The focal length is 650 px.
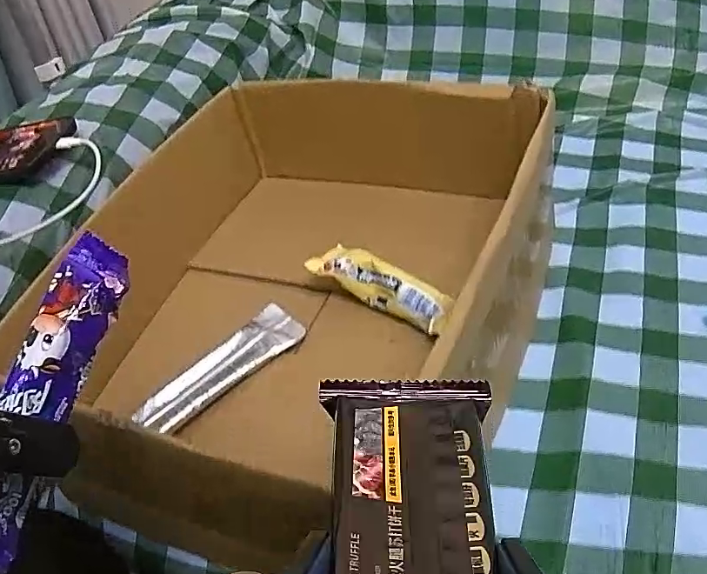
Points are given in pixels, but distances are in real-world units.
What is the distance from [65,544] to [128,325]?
17.1cm

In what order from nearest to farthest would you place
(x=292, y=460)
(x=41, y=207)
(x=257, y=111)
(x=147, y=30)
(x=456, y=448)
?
(x=456, y=448)
(x=292, y=460)
(x=41, y=207)
(x=257, y=111)
(x=147, y=30)

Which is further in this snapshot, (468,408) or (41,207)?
(41,207)

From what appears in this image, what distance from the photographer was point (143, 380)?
45.7 centimetres

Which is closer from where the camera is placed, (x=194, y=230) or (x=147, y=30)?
(x=194, y=230)

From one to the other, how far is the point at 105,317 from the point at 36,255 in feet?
0.913

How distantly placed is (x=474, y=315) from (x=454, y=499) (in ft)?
0.580

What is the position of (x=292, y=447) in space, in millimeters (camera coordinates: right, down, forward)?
(-38, 96, 384)

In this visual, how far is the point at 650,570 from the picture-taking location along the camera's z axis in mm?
294

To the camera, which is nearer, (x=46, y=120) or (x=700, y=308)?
(x=700, y=308)

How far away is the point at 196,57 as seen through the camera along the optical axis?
0.646m

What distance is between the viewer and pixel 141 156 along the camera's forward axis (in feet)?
1.809

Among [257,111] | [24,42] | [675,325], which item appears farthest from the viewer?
[24,42]

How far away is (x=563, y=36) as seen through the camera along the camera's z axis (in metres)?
0.682

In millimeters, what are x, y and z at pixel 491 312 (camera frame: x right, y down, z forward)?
(72, 13, 338)

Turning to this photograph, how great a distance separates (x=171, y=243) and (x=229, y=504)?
27.9 centimetres

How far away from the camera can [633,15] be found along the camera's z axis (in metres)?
0.640

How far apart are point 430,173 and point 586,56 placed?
292mm

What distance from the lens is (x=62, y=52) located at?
1.003 m

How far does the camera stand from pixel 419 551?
12.6cm

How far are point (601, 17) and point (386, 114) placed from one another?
0.329m

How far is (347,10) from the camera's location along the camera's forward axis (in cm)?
75.9

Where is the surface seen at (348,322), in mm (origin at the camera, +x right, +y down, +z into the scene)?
(-4, 24, 456)
